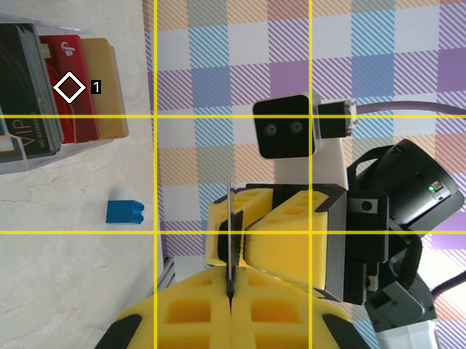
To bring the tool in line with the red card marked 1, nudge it left.
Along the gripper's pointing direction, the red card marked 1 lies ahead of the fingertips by 17.6 centimeters.
